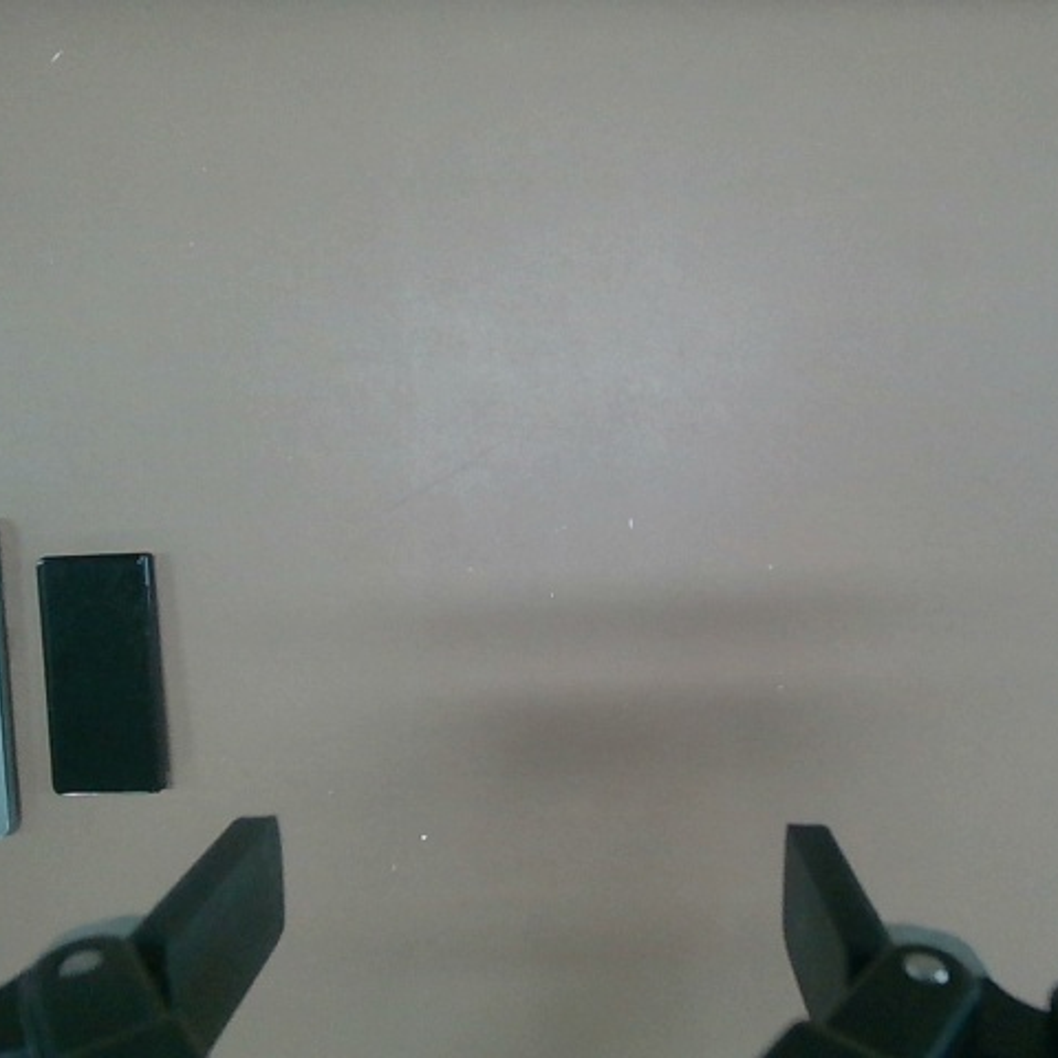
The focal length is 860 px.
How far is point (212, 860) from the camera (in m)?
0.132
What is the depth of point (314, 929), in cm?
57.0
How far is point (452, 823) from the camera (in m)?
0.566
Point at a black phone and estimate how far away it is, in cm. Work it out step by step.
Pixel: (95, 596)
Opposite edges: (94, 555), (112, 790)
Span in the image = √((112 − 94)² + (790 − 555)²) = 236 px
True span ≈ 15.5 cm
Distance from the camera = focal length × true span ÷ span in the image = 860 × 15.5 ÷ 236 = 56.5 cm
